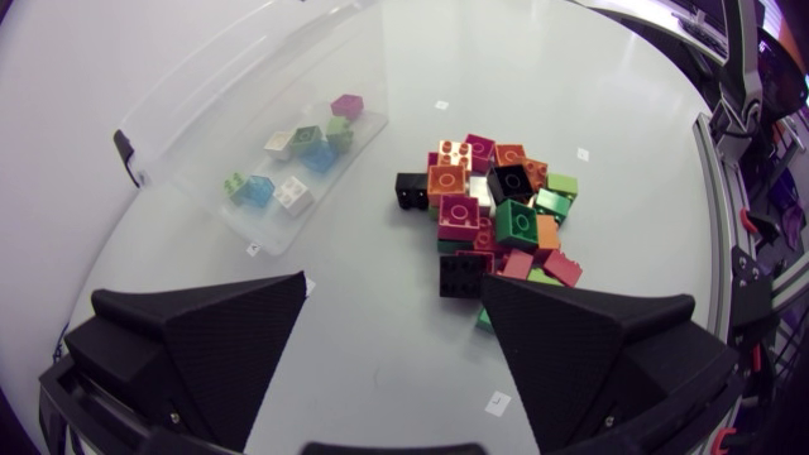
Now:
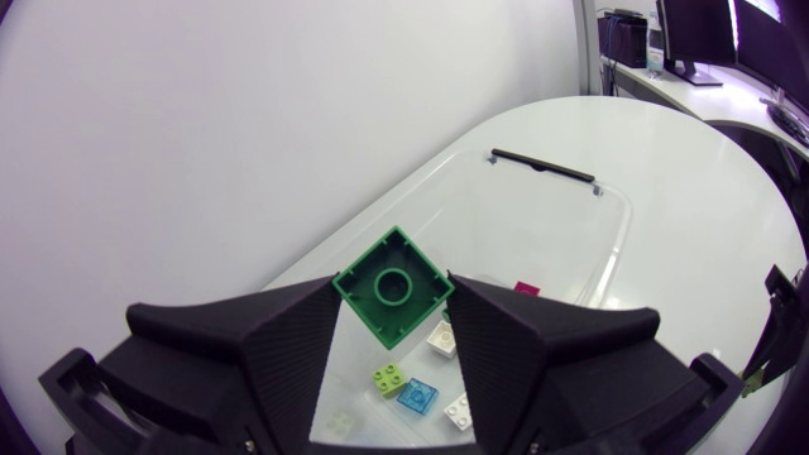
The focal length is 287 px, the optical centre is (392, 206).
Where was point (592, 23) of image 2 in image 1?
out of view
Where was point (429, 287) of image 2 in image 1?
moved
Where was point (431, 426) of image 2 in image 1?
[269, 219]
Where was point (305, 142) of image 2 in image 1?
[183, 37]
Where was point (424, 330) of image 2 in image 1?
[267, 145]
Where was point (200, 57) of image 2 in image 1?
out of view
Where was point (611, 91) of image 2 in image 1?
out of view
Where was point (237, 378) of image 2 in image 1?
on the gripper
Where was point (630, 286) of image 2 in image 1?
[462, 93]
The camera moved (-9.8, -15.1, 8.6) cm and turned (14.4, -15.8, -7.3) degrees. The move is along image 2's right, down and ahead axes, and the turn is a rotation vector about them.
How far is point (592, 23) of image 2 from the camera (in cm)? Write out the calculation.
Same point in image 1: out of view, so can't triangulate
Depth by eye: about 55.5 cm
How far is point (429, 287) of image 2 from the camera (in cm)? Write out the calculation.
Same point in image 1: it moved, so can't triangulate
Depth by eye: about 9.6 cm
